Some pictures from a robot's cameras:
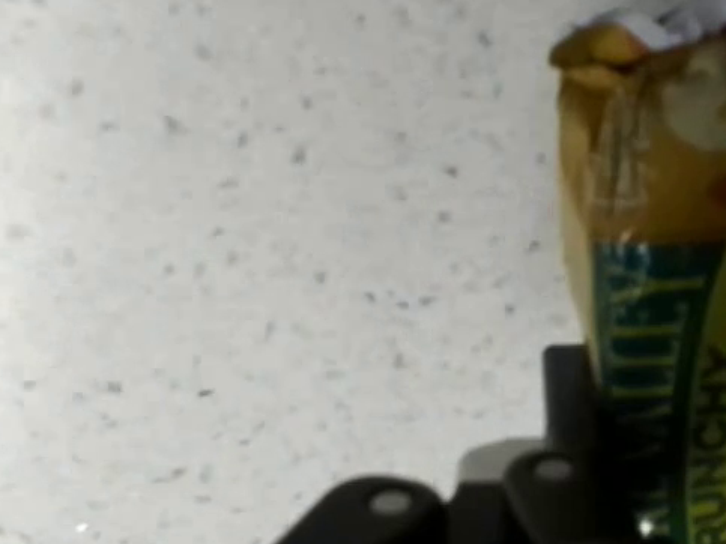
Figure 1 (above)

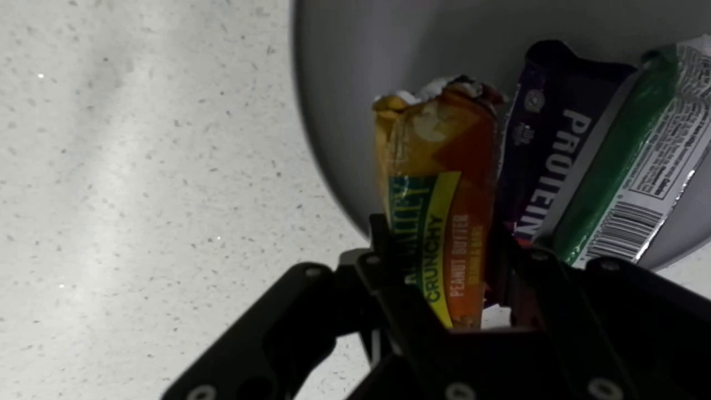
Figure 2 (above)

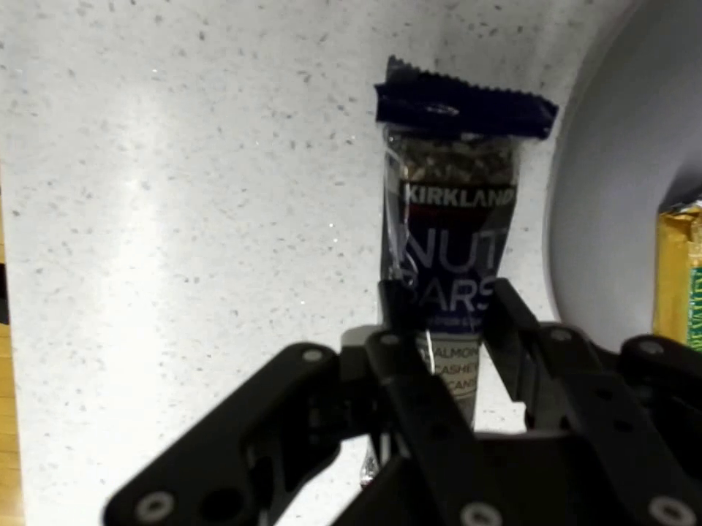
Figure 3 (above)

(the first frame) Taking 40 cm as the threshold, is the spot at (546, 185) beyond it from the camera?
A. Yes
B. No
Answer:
B. No
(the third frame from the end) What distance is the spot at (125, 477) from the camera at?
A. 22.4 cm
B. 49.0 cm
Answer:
A. 22.4 cm
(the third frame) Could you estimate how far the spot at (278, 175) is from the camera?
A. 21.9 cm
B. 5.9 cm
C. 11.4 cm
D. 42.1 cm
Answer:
A. 21.9 cm
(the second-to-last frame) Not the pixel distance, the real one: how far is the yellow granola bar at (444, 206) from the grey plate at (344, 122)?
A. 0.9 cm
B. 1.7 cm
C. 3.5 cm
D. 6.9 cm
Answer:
D. 6.9 cm
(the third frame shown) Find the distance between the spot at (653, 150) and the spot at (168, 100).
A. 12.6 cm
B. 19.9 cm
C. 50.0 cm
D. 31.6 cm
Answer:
B. 19.9 cm
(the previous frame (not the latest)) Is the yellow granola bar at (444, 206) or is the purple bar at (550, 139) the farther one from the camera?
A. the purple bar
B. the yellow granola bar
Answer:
A. the purple bar
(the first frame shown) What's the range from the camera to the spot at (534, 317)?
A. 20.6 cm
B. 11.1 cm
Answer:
A. 20.6 cm
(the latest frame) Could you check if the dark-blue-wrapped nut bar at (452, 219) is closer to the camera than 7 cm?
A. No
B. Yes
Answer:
A. No
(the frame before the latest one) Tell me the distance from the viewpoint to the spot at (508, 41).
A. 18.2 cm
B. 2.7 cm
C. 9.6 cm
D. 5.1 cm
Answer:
A. 18.2 cm
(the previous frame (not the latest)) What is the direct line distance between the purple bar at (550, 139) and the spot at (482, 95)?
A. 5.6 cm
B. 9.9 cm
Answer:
A. 5.6 cm
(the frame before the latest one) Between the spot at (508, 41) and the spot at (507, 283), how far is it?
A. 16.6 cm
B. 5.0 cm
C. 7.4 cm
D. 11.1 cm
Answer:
D. 11.1 cm
